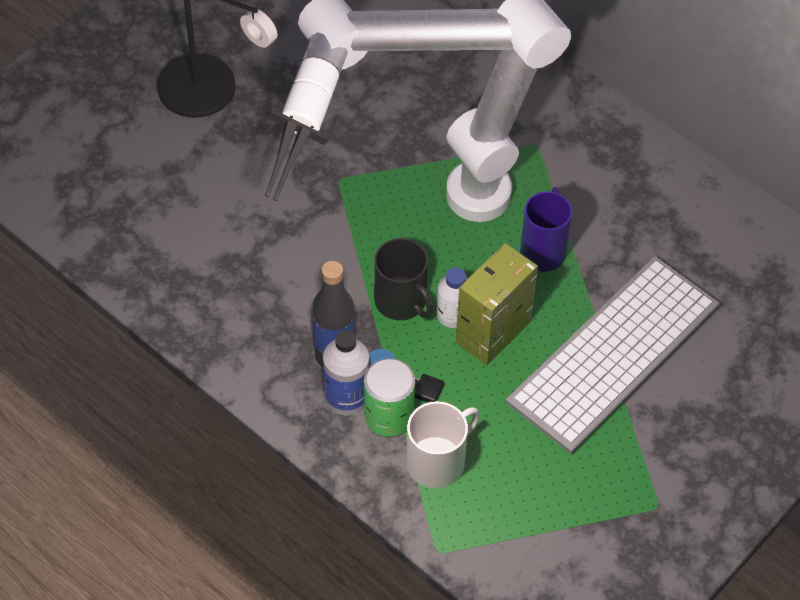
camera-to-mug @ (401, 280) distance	3.12 m
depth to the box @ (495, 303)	2.92 m
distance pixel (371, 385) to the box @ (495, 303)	0.22 m
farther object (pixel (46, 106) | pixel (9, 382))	Pixel (9, 382)
